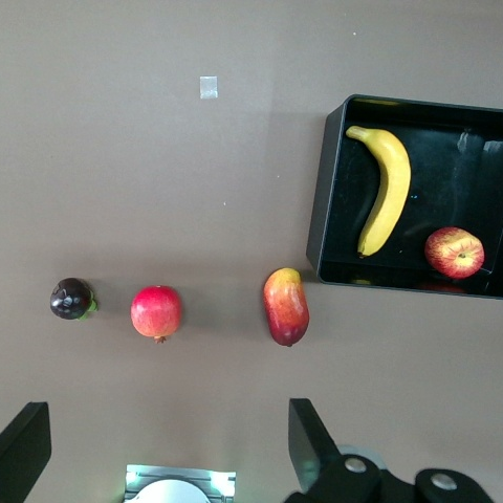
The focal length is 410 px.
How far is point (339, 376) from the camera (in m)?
0.684
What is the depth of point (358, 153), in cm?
60.3
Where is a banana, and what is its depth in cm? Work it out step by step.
Pixel: (386, 147)
Edge pixels: (376, 129), (387, 239)
Apparent size = √((387 − 376)² + (239 − 129)²) = 111 px
Actual size ≈ 15.9 cm
Distance from the camera = focal length × actual size / apparent size = 410 × 15.9 / 111 = 58.7 cm
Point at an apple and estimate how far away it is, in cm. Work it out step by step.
Pixel: (453, 250)
Edge pixels: (444, 273), (465, 231)
Apparent size = √((465 − 444)² + (273 − 231)²) = 47 px
Actual size ≈ 6.6 cm
Distance from the camera = focal length × actual size / apparent size = 410 × 6.6 / 47 = 57.6 cm
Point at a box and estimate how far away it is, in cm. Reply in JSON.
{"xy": [467, 151], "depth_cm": 60.1}
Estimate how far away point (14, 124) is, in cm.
59.5
